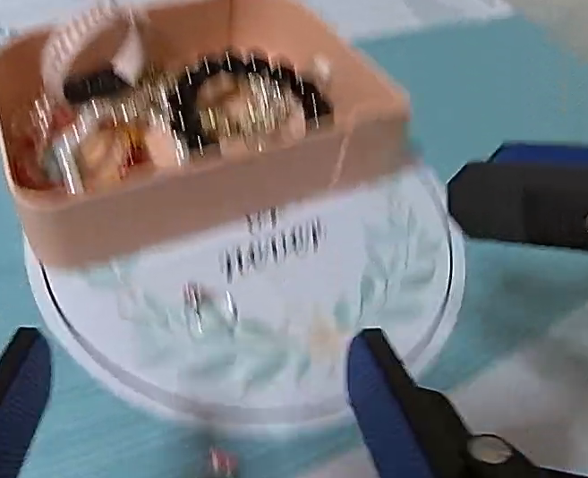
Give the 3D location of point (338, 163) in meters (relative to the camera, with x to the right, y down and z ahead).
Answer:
(0.021, -0.034, 0.251)

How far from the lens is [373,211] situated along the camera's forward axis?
0.267 meters

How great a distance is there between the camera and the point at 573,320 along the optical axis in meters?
0.245

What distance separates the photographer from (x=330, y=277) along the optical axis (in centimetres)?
23.9

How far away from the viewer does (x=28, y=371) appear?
0.096 metres

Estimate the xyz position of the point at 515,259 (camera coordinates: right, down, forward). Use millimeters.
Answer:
(112, 11, 263)

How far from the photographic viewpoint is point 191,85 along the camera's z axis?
0.267 metres

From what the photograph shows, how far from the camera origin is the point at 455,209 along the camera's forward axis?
13.6cm

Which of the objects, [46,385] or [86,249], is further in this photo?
[86,249]

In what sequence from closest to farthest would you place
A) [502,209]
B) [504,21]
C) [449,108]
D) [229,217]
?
[502,209], [229,217], [449,108], [504,21]

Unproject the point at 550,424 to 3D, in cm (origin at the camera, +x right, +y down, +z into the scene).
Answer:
(11.2, 7.9, 20.9)

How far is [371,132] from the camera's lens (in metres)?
0.246

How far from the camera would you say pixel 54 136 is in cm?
24.8

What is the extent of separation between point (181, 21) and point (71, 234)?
6.20 inches

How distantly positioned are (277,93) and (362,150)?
72mm

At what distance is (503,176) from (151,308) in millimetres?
146

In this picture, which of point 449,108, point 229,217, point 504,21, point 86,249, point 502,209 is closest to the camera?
point 502,209

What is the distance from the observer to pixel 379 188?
0.278 meters

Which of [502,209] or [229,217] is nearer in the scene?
[502,209]

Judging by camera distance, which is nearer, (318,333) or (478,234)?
(478,234)

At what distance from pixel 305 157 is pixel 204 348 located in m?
0.091

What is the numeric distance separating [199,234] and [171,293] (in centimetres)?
3.2

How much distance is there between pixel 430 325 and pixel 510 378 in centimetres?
4.3
